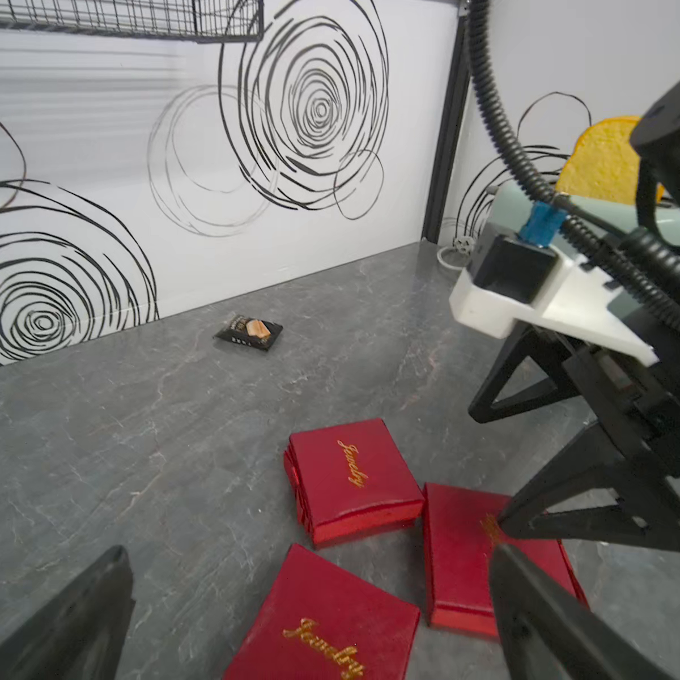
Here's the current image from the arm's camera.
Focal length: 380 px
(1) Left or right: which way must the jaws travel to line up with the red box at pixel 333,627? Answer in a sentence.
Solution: Relative to the gripper, the red box at pixel 333,627 is on the right.
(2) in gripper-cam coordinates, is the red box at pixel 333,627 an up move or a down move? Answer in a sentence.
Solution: In the wrist camera image, pointing straight at the red box at pixel 333,627 requires the gripper to move down.
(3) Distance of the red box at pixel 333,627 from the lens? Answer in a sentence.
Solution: Looking through the camera, the red box at pixel 333,627 is about 21.3 cm away.
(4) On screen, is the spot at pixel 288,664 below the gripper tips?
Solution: Yes.
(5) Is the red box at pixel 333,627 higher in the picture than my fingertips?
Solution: No.
